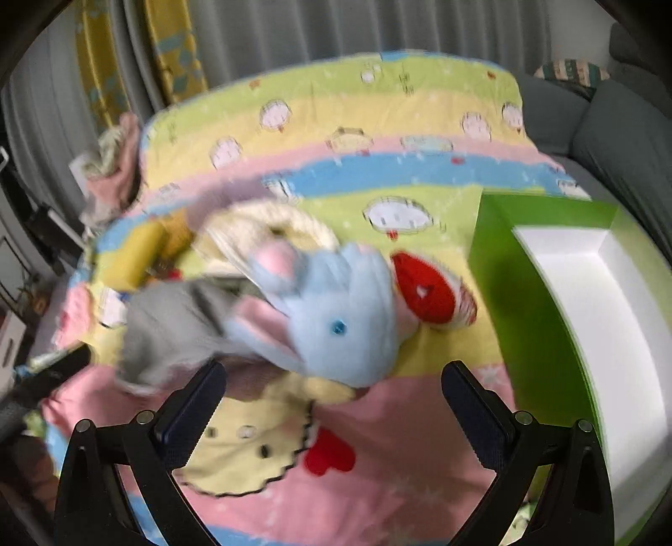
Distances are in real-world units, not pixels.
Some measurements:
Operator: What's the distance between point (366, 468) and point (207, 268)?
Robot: 192 mm
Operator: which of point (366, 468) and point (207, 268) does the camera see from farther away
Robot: point (207, 268)
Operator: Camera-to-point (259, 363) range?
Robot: 157 mm
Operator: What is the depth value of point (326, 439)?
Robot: 131 mm
